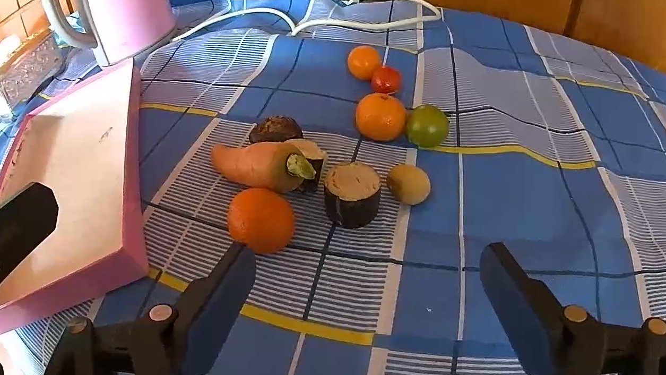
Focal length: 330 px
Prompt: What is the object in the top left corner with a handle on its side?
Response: It is a pink container with a grey handle, like a jug or kettle.

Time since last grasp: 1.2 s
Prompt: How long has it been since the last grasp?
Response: 1.2 s

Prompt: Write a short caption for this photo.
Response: Robot grippers reach toward an assortment of produce and other small items on a checkered tablecloth.

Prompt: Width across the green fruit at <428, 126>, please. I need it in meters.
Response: 0.033 m

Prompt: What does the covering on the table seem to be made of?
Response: It seems to be made of woven fabric.

